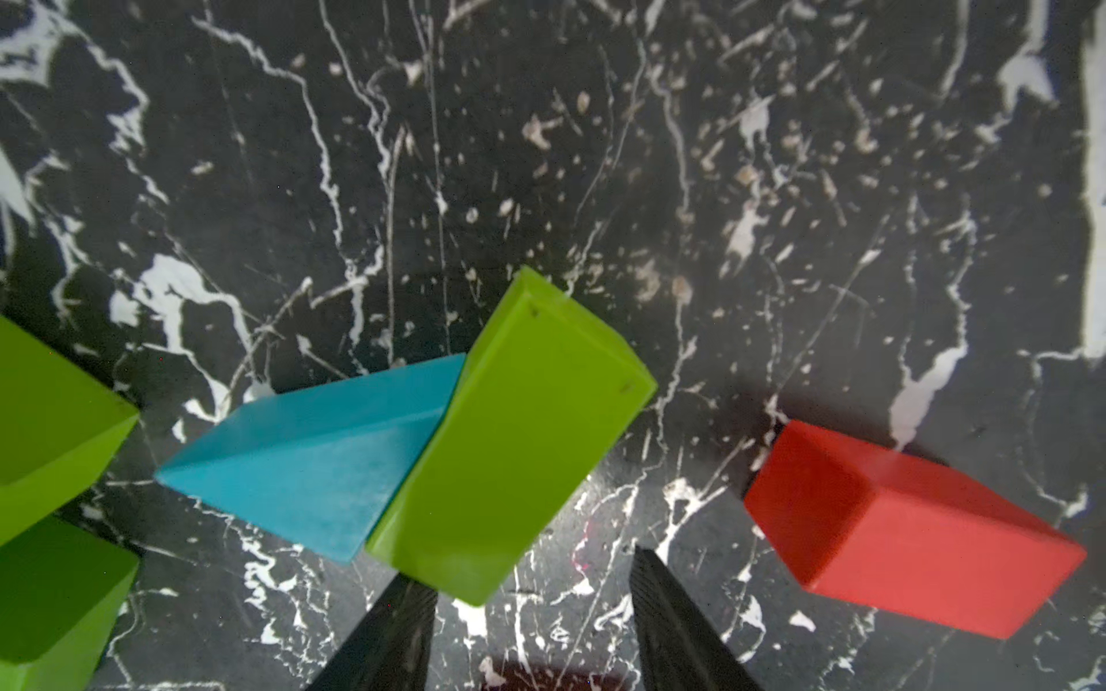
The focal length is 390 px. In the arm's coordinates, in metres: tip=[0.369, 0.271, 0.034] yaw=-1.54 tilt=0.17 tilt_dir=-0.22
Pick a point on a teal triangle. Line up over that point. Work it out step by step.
Teal triangle: pixel (311, 455)
Going straight down, the gripper lands at: (540, 511)
Error right in the picture ~ -0.042 m
Error up in the picture ~ 0.038 m
Picture right, in the arm's axes = (cos(yaw), sin(yaw)) = (cos(-1.54), sin(-1.54)) = (0.031, -1.000)
Picture up, in the arm's axes = (-sin(yaw), cos(yaw)) = (1.000, 0.031)
Move = error right * picture right + error up * picture up = -0.042 * (0.031, -1.000) + 0.038 * (1.000, 0.031) = (0.037, 0.043) m
Goal = tip + move = (0.369, 0.271) + (0.037, 0.043) = (0.406, 0.314) m
Distance to move = sqrt(0.037**2 + 0.043**2) = 0.057 m
Lined up to begin with (within 0.02 m)? 0.057 >= 0.02, so no
